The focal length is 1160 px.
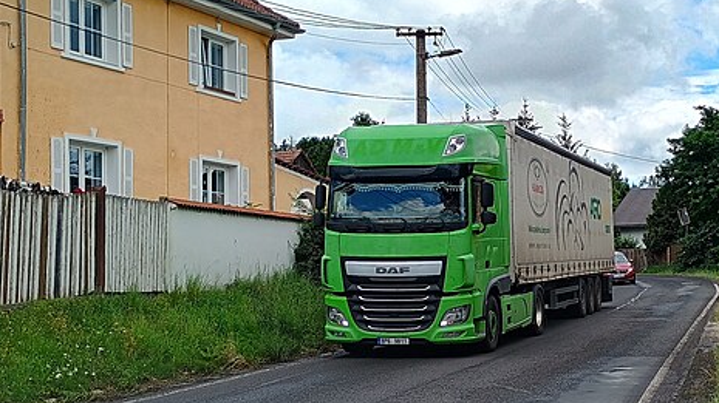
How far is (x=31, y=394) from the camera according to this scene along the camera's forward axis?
13.3 meters

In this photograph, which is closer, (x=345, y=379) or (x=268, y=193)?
(x=345, y=379)

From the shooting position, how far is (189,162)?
25100mm

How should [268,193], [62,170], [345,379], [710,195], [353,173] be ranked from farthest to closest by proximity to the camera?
[710,195] → [268,193] → [62,170] → [353,173] → [345,379]

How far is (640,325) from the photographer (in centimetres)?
2428

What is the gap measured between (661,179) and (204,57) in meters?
57.6

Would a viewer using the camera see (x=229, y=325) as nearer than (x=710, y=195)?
Yes

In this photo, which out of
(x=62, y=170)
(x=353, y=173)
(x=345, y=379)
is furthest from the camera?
(x=62, y=170)

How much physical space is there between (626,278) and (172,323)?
112ft

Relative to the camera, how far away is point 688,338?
67.9ft

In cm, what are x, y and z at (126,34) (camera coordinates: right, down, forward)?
(-462, -330, 2294)

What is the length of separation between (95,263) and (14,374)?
15.5 ft

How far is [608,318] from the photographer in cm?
2631

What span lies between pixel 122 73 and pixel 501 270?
8.87m

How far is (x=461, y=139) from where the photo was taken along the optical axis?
17748 millimetres

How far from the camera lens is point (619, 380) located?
47.4 feet

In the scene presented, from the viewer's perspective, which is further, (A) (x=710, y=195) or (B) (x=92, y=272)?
(A) (x=710, y=195)

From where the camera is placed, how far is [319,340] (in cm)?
1981

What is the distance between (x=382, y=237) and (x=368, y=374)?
2.53 m

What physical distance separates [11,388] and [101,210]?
5530mm

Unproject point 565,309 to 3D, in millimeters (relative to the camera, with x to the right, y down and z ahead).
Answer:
(4767, 2509, 27021)

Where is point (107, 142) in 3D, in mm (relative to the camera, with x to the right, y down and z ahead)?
(-4865, -1134, 22419)

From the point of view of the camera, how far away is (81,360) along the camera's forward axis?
14.7 meters
